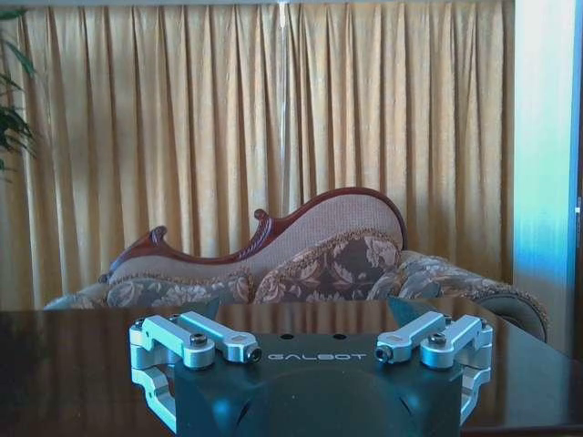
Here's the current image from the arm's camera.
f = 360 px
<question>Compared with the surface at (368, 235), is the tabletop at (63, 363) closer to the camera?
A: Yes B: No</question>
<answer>A</answer>
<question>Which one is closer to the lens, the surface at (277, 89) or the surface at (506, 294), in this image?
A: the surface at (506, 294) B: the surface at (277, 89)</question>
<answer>A</answer>
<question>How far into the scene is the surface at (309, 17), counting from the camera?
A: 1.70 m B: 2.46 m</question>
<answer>B</answer>
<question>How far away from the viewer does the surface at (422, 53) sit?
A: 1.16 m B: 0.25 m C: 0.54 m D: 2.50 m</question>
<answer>D</answer>
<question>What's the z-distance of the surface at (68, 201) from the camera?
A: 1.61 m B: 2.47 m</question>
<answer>B</answer>
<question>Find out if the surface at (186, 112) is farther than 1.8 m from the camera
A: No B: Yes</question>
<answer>B</answer>
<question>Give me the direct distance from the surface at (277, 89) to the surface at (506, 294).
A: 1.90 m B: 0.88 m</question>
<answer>A</answer>
